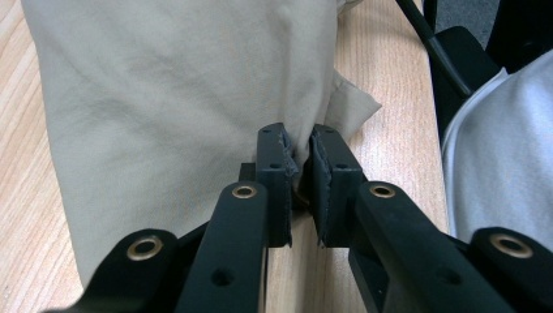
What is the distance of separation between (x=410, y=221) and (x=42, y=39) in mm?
198

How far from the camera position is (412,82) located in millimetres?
128

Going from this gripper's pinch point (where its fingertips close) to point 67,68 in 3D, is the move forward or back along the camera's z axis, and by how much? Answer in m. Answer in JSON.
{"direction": "forward", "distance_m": 0.027}

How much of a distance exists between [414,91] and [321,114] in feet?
0.173

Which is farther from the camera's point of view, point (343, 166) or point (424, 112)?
point (424, 112)

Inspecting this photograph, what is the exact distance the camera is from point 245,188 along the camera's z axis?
0.073 m

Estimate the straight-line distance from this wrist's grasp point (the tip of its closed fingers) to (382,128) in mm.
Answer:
38

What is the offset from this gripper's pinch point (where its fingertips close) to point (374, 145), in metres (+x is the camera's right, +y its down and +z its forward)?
(0.031, -0.007, 0.005)

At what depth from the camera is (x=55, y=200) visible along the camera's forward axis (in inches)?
4.55

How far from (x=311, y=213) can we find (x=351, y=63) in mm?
79

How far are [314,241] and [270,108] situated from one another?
54 millimetres

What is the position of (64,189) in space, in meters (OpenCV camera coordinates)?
(-0.087, 0.013, 0.115)

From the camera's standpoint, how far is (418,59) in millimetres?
134

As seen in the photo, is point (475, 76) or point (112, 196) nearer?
point (112, 196)

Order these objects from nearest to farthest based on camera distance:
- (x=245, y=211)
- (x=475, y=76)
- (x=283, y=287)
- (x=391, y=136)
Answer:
1. (x=245, y=211)
2. (x=283, y=287)
3. (x=391, y=136)
4. (x=475, y=76)

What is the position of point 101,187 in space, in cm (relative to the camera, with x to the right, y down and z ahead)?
(-6.5, 1.1, 10.5)

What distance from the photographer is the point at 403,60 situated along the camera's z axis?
134mm

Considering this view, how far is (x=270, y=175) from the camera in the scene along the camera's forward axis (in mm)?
75

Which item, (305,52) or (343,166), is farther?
(305,52)

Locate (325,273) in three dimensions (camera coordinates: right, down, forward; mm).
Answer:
(17, 40, 98)

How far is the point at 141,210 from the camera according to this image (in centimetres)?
10.0

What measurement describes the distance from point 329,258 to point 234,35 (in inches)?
4.06

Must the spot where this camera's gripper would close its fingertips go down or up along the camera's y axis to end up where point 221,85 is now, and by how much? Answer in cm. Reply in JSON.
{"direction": "up", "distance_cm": 3.3}

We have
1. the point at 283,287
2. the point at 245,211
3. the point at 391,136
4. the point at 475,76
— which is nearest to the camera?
the point at 245,211

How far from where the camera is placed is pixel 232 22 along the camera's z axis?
13.1 centimetres

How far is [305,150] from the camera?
0.315ft

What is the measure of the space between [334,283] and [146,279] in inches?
2.57
